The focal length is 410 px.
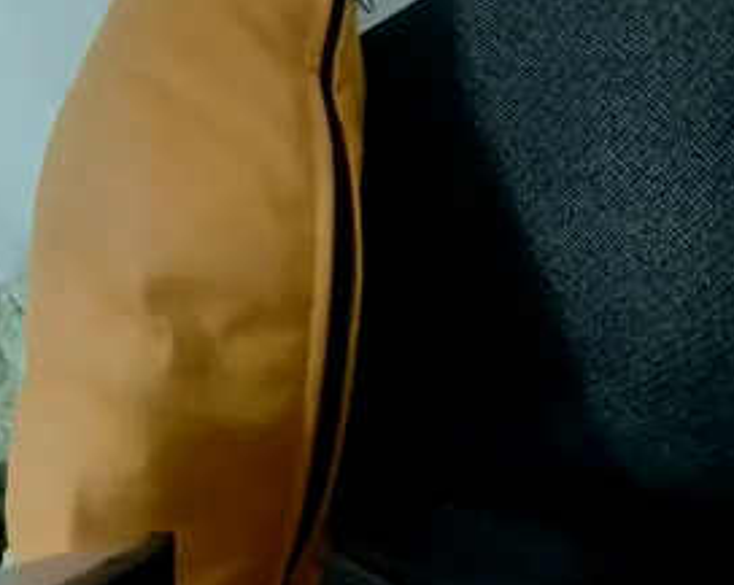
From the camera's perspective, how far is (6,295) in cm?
37.6

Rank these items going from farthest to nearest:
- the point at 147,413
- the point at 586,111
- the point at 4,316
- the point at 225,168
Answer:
the point at 4,316 > the point at 586,111 > the point at 225,168 > the point at 147,413

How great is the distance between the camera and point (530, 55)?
0.547 ft

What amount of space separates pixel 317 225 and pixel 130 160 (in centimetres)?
6.9

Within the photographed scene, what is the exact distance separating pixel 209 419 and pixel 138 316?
4.0 centimetres

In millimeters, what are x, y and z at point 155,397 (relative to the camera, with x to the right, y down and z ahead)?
(-64, 32, 110)

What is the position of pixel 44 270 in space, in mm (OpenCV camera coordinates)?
(-138, -13, 142)

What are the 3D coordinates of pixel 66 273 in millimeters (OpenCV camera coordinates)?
(-115, -10, 130)

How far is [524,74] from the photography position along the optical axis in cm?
17.0

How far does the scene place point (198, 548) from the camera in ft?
0.37

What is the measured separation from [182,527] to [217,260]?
88 millimetres

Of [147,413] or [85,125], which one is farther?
[85,125]

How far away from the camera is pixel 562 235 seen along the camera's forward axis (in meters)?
0.18

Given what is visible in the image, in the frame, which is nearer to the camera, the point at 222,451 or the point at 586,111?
the point at 222,451

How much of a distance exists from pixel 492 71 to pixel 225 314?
6.17 inches

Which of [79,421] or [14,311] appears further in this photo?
[14,311]

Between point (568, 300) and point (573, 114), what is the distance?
0.08 m

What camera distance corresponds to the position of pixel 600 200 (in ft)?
0.54

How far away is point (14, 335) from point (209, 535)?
16.41 inches

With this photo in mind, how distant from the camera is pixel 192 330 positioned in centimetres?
11.5

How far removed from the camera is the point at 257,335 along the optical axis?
123mm

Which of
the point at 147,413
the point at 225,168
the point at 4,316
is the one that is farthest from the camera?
the point at 4,316

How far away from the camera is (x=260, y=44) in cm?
13.7
